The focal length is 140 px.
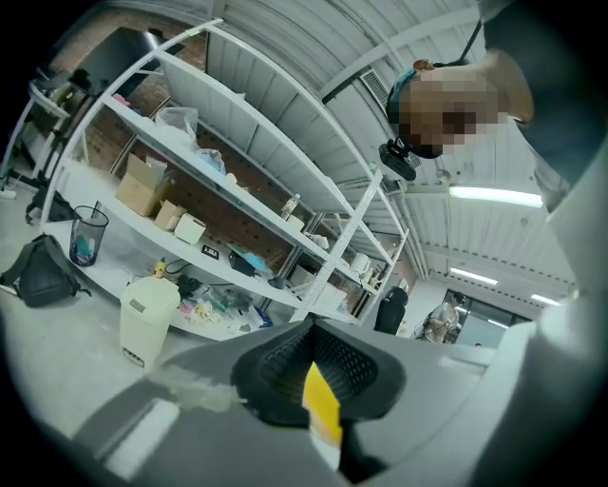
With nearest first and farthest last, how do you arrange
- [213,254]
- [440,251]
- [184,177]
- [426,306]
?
[213,254] → [184,177] → [440,251] → [426,306]

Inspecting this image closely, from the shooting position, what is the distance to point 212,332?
71.2cm

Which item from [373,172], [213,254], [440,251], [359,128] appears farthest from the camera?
[440,251]

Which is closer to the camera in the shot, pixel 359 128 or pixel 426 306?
pixel 359 128

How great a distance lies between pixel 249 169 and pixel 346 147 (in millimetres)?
886

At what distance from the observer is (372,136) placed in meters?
1.363

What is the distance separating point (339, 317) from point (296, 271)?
0.651m

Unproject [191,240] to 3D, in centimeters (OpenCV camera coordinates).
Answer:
(-64.2, -3.4, 66.0)

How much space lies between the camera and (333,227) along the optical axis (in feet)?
5.642

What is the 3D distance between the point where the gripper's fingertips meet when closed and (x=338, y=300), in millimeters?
1263

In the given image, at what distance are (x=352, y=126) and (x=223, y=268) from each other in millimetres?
1956

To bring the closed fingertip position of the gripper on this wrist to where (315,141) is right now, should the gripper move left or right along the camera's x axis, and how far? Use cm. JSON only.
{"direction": "right", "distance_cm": 5.7}

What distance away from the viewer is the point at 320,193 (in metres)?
1.126

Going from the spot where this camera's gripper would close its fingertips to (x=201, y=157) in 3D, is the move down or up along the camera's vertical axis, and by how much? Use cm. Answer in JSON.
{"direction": "up", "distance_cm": 49.9}

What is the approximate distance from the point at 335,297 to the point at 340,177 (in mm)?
1213

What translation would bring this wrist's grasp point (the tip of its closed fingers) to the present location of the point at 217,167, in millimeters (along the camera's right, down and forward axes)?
(-494, -471, 521)

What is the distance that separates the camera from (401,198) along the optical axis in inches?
76.15

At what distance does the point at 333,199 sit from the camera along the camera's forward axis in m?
1.084

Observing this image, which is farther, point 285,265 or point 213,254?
point 285,265

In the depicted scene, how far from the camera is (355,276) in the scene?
1287mm

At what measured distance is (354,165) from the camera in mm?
1161

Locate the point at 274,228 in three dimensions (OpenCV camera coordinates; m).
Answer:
(-0.334, -0.170, 1.358)

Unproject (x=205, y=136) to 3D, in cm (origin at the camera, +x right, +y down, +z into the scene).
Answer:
(-91.1, -97.4, 92.3)

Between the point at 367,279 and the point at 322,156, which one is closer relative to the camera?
the point at 322,156

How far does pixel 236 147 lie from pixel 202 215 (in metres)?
0.658

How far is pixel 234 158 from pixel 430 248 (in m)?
4.176

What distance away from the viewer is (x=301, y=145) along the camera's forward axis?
1.268 m
